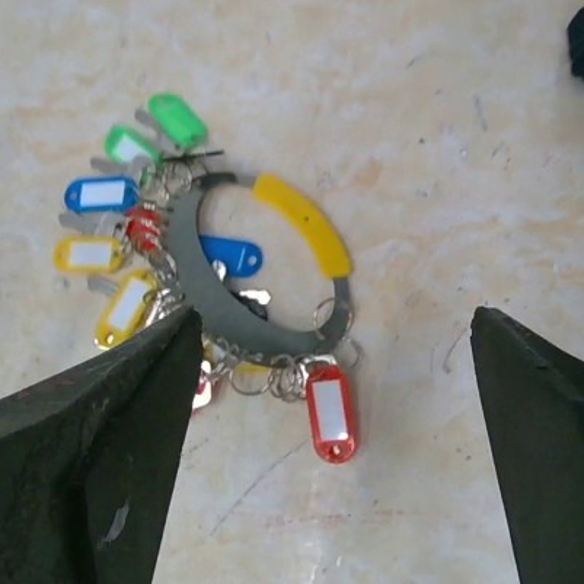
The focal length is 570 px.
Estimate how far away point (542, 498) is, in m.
0.097
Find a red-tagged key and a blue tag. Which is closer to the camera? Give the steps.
Red-tagged key: pixel (328, 383), depth ≈ 28.9 cm
Blue tag: pixel (243, 259), depth ≈ 32.9 cm
Comparison: 28.9 < 32.9
Closer: red-tagged key
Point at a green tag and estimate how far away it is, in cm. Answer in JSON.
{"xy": [169, 109], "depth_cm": 36.8}
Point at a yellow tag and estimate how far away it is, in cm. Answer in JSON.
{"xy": [79, 255], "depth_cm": 34.6}
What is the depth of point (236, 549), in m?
0.281
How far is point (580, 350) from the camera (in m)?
0.290
